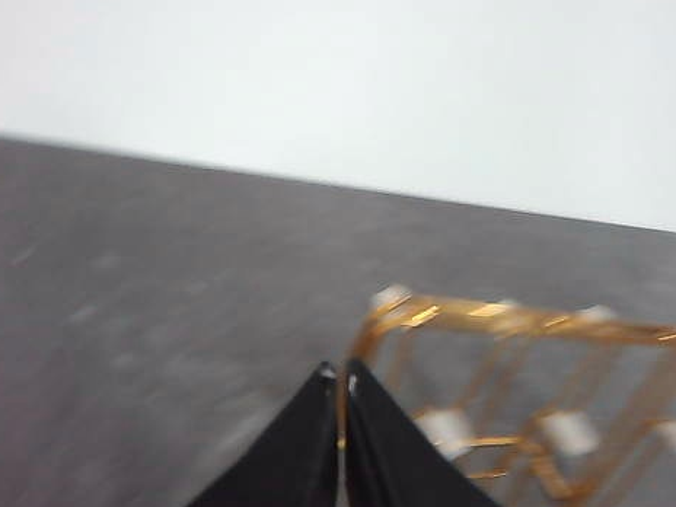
Estimate depth: the cupholder at (519, 382).
A) 938 mm
B) 638 mm
-> B) 638 mm
Estimate depth: pixel (363, 86).
A) 772 mm
B) 1203 mm
-> A) 772 mm
Estimate depth: pixel (258, 315).
A) 389 mm
B) 164 mm
C) 598 mm
D) 253 mm
-> C) 598 mm
Estimate depth: pixel (120, 19).
A) 399 mm
B) 658 mm
-> B) 658 mm
Estimate depth: pixel (343, 35).
A) 365 mm
B) 729 mm
-> B) 729 mm
Estimate depth: pixel (481, 430).
A) 191 mm
B) 329 mm
C) 111 mm
D) 565 mm
-> D) 565 mm
So is pixel (19, 35) further from the camera than 1000 mm, would you say?
A) No
B) Yes
-> A) No
